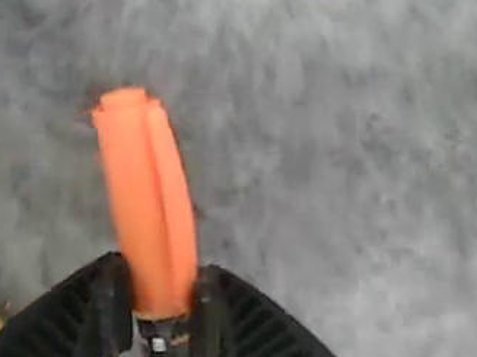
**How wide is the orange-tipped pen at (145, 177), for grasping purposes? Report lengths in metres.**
Close to 0.014 m.

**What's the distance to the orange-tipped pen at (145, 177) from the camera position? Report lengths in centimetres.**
About 11.7 cm from the camera.

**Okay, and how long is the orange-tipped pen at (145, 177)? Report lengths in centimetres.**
4.3 cm, roughly.

